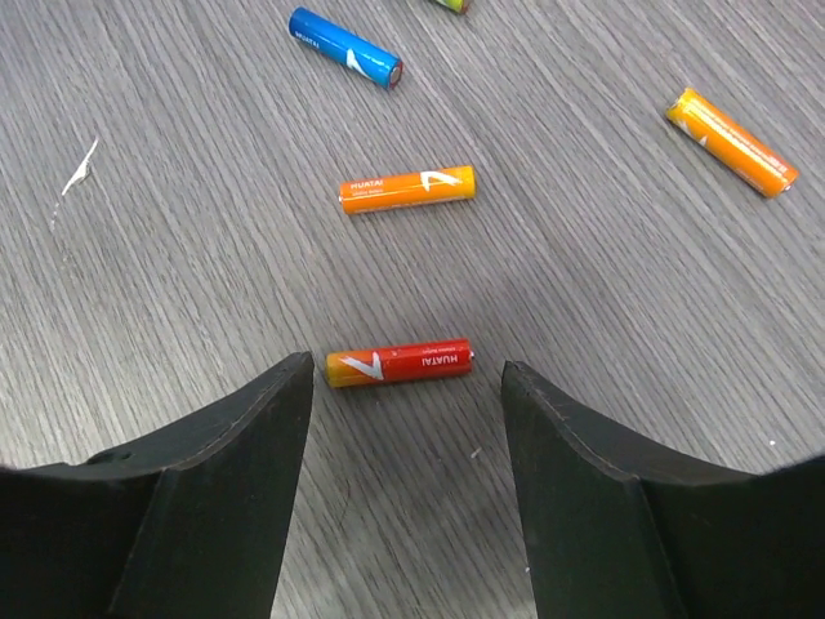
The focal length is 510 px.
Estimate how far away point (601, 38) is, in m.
0.173
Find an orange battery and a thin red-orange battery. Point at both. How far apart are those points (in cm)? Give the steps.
Orange battery: at (709, 125), depth ≈ 15.5 cm
Thin red-orange battery: at (433, 360), depth ≈ 14.7 cm
Difference in the image plane ≈ 11.2 cm
Depth difference = 15.5 − 14.7 = 0.8 cm
Straight-line distance = √(difference in the image plane² + depth difference²) = √(11.2² + 0.8²) = 11.2 cm
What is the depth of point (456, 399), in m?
0.152
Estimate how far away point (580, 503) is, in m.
0.079
